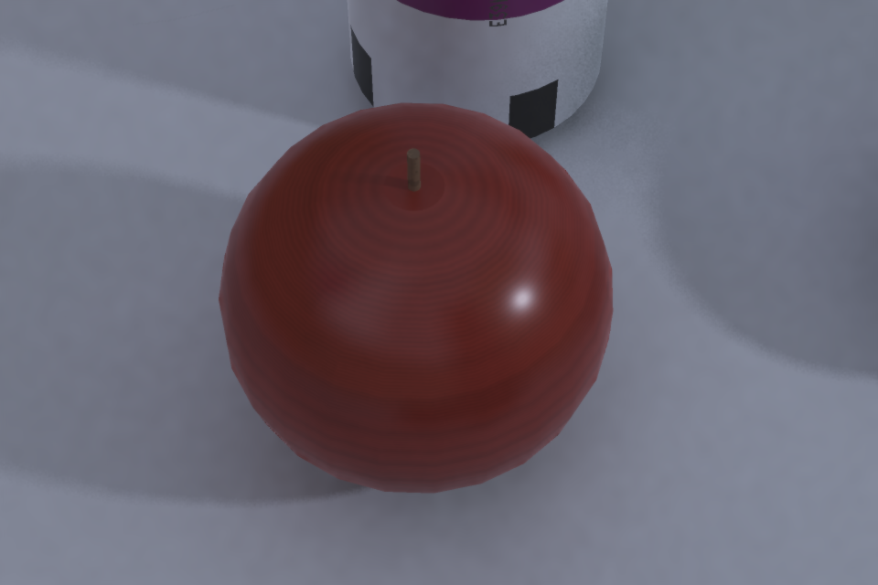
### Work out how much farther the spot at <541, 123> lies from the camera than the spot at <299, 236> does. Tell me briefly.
That's about 3.8 inches.

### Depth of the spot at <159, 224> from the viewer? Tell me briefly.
It's 17.0 inches away.

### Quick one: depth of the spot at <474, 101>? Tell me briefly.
It's about 16.6 inches away.

